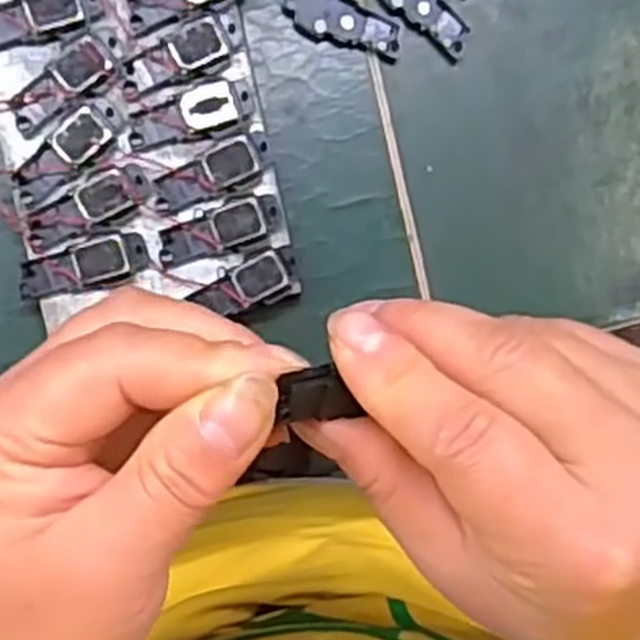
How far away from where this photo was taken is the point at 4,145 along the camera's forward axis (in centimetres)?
27.8

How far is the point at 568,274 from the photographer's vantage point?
0.31 m

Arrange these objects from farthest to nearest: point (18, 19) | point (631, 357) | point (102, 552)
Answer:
point (18, 19) → point (631, 357) → point (102, 552)

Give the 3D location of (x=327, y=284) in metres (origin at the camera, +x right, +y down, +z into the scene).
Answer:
(0.002, -0.010, 0.294)

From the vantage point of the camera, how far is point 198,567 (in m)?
0.38

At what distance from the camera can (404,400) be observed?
0.19m

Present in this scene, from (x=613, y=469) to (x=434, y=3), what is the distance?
18.1 cm

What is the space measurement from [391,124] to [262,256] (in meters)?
0.06

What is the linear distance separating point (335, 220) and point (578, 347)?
11.1 centimetres

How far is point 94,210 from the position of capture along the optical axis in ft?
0.90

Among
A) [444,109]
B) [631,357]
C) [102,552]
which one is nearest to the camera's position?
[102,552]

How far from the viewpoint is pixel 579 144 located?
312 millimetres

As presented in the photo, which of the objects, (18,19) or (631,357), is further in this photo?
(18,19)

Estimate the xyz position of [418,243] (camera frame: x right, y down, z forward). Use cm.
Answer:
(3.3, -2.4, 30.1)

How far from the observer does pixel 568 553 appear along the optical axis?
0.18m

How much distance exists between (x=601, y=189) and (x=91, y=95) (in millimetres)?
168

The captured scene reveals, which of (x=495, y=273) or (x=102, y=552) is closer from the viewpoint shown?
(x=102, y=552)

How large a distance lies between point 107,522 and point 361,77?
0.580 ft

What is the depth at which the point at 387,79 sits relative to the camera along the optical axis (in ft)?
1.00

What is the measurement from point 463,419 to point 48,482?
0.300 ft

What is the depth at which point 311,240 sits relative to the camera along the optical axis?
295 millimetres

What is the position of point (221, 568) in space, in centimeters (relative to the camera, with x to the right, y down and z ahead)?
(-4.3, 10.9, 37.3)
